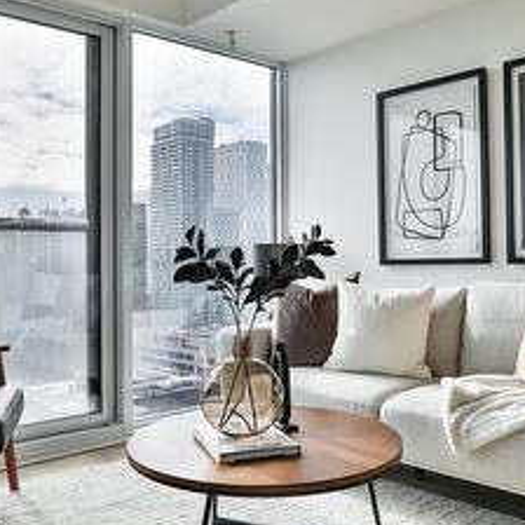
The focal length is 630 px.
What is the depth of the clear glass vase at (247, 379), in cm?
194.5
